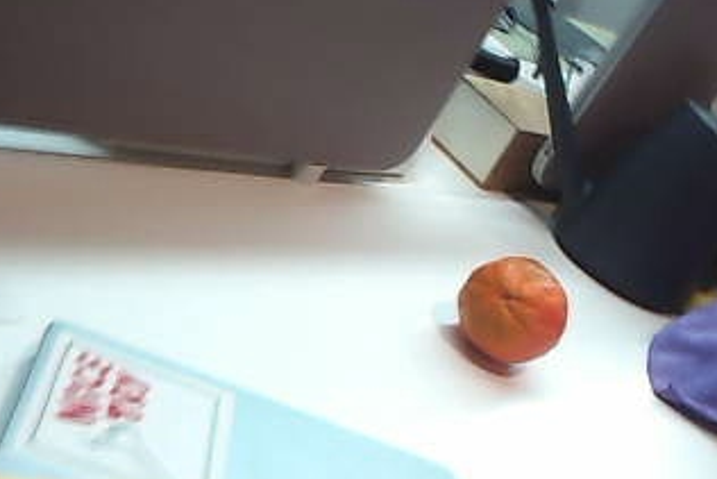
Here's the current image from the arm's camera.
Input: Is the black kettle lost if only the left half of the frame is kept?
Output: Yes
Input: To shift a zoomed-in viewing window from the black kettle over to the orange fruit at pixel (516, 309), would the window move left or right?
Output: Left
Input: If pixel rows were numbered from the bottom of the photo upward, which of the orange fruit at pixel (516, 309) or the black kettle would sit on a lower-numbered row?
Output: The orange fruit
